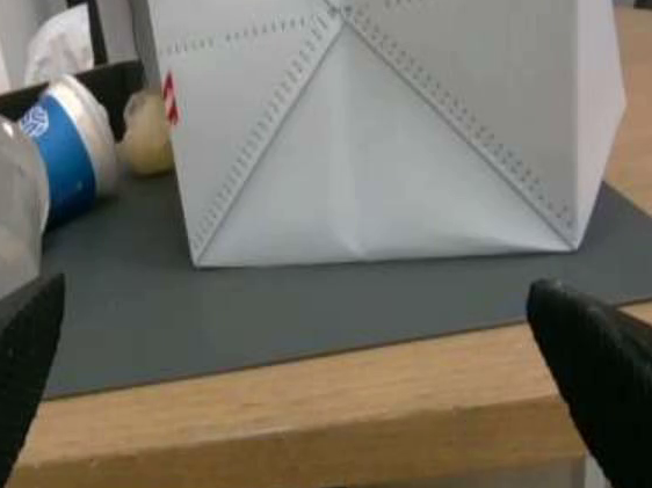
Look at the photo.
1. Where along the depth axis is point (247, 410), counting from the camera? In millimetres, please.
Around 194 millimetres
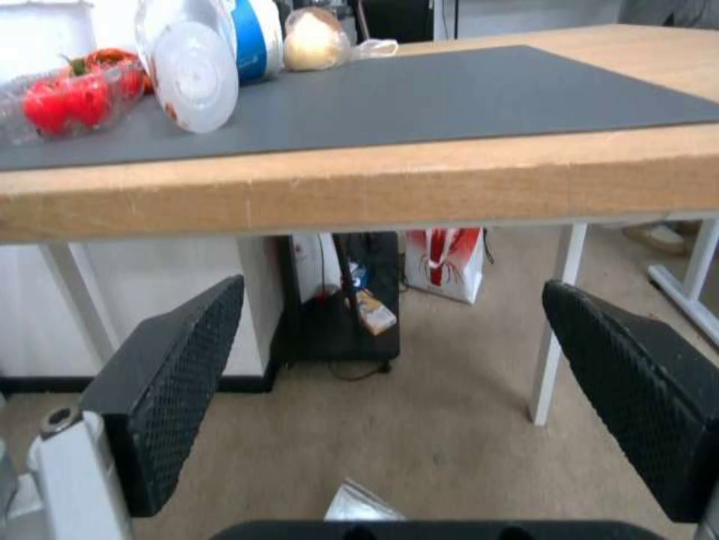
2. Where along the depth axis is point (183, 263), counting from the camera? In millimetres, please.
Around 993 millimetres
